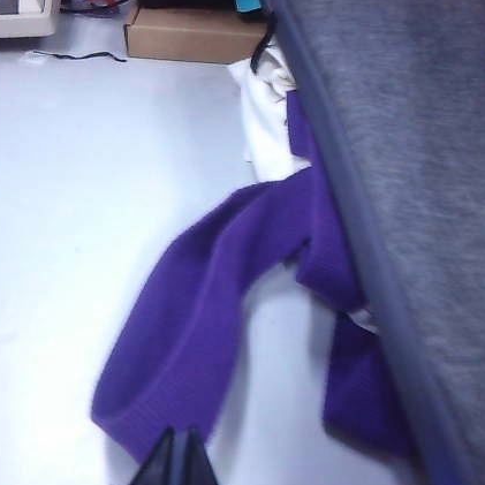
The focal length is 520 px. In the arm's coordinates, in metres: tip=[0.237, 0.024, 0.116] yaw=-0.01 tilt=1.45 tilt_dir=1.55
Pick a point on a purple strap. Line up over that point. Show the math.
Purple strap: at (201, 293)
Where the gripper would land: below the image
Offset right in the image ≈ -0.002 m
Offset up in the image ≈ 0.105 m
Image right, in the arm's axes = (cos(yaw), sin(yaw)) = (cos(-0.01), sin(-0.01)) = (1.000, -0.010)
Image up, in the arm's axes = (-sin(yaw), cos(yaw)) = (0.010, 1.000)
Move = offset right · image right + offset up · image up = -0.002 · (1.000, -0.010) + 0.105 · (0.010, 1.000) = (-0.001, 0.105) m
New position = tip + move = (0.237, 0.024) + (-0.001, 0.105) = (0.236, 0.129) m
Distance to move = √((-0.001)² + 0.105²) = 0.105 m
Lined up before moving (within 0.02 m)? 0.105 ≥ 0.02, so no
